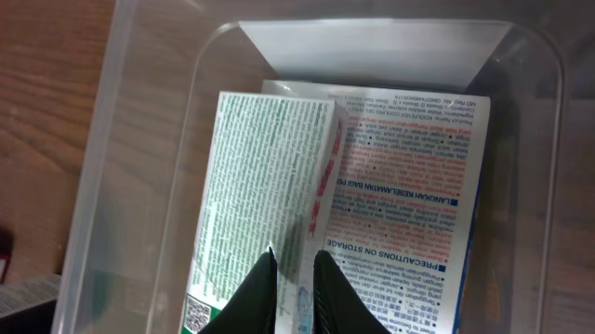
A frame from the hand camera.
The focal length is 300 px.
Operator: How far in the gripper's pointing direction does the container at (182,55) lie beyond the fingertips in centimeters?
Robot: ~14.4 centimetres
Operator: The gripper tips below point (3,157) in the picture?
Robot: yes
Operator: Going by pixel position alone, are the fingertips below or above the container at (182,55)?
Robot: below
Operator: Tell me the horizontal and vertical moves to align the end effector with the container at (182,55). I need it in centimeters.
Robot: 7.7 centimetres to the left, 5.5 centimetres up
